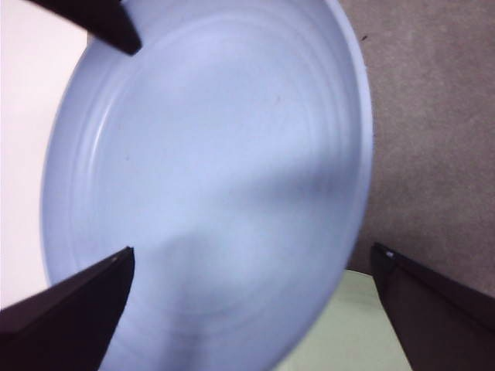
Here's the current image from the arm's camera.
Give the lateral move that would center the gripper on the blue plate at (217, 154). [mm] Reply in plain English.
20 mm left, more or less.

Give the lateral move that would center the gripper on the green plate at (348, 333). [mm] Reply in plain English.
84 mm right, more or less.

In gripper-forward terms, how far away is the blue plate at (217, 154) from the tips in mm? Reply in plain English.
Around 73 mm forward.

Along the direction of approach, how far does the green plate at (348, 333) lie ahead of the tips in mm? Reply in plain English.
Estimated 131 mm.

